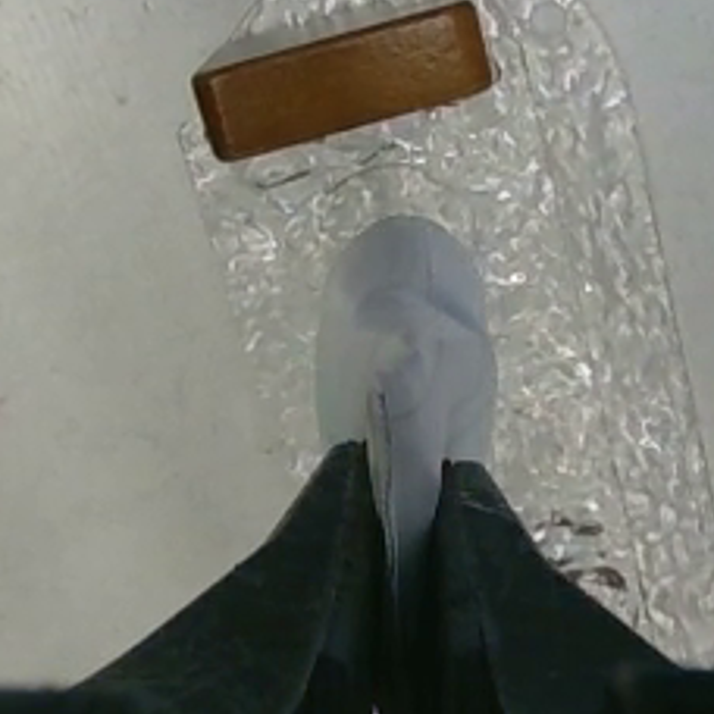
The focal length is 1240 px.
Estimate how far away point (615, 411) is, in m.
0.36
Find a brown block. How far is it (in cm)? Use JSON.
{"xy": [424, 57], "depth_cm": 24.7}
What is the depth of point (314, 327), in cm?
34.6
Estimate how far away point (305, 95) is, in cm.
24.7
